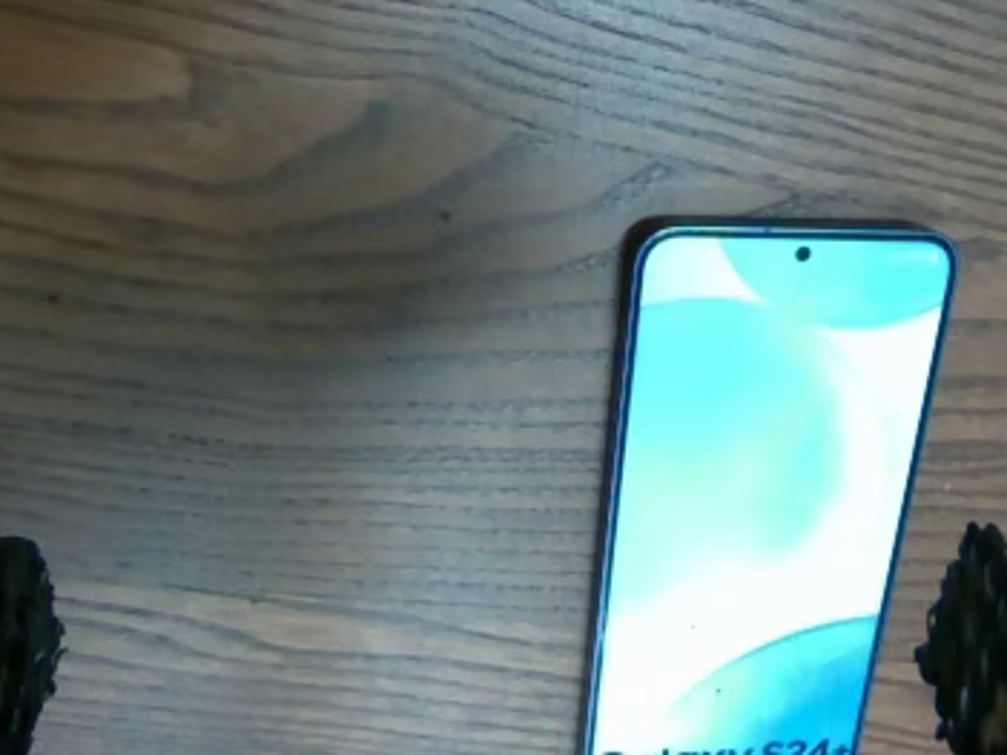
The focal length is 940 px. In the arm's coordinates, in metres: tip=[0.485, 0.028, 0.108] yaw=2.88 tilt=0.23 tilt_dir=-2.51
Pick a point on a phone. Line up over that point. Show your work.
Phone: at (784, 314)
Where the gripper would land: (429, 278)
Gap right in the picture ~ 0.078 m
Gap up in the picture ~ -0.008 m
Picture right, in the arm's axes = (cos(yaw), sin(yaw)) = (cos(2.88), sin(2.88)) = (-0.966, 0.259)
Picture up, in the arm's axes = (-sin(yaw), cos(yaw)) = (-0.259, -0.966)
Move = gap right * picture right + gap up * picture up = 0.078 * (-0.966, 0.259) + (-0.008) * (-0.259, -0.966) = (-0.073, 0.028) m
New position = tip + move = (0.485, 0.028) + (-0.073, 0.028) = (0.412, 0.056) m
Length of the move = sqrt((-0.073)**2 + 0.028**2) = 0.078 m
Lined up already (within 0.02 m)? 0.078 >= 0.02, so no
